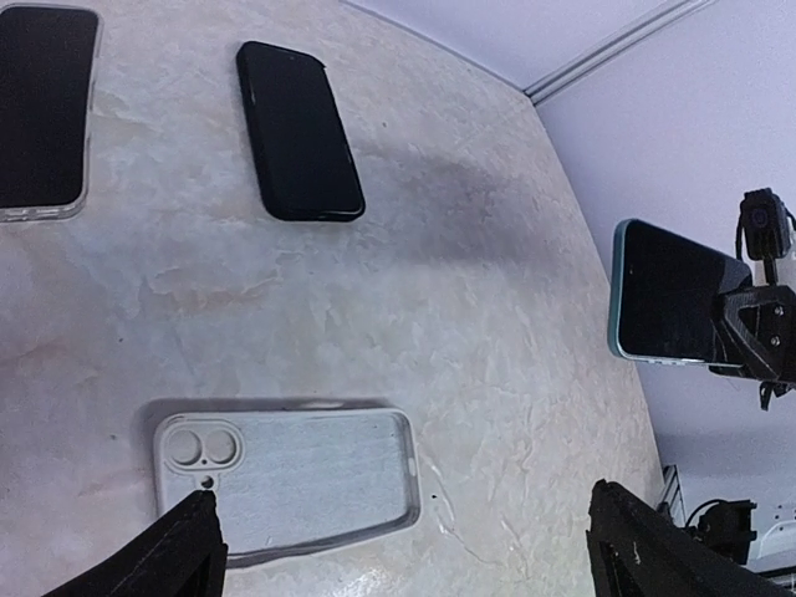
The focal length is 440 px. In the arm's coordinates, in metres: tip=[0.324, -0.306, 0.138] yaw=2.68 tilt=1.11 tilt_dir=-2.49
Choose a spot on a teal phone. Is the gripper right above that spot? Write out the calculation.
Teal phone: pixel (667, 279)
Spot straight below the gripper: (221, 504)
Offset right in the picture ≈ 0.152 m
Offset up in the picture ≈ 0.101 m
Picture right, in the arm's axes = (cos(yaw), sin(yaw)) = (cos(2.68), sin(2.68)) = (-0.895, 0.445)
Picture up, in the arm's axes = (-sin(yaw), cos(yaw)) = (-0.445, -0.895)
Move = offset right × picture right + offset up × picture up = 0.152 × (-0.895, 0.445) + 0.101 × (-0.445, -0.895) = (-0.181, -0.023) m
New position = tip + move = (0.324, -0.306) + (-0.181, -0.023) = (0.143, -0.329) m
Distance to move = √((-0.181)² + (-0.023)²) = 0.182 m
Lined up (within 0.02 m)? 0.182 ≥ 0.02, so no
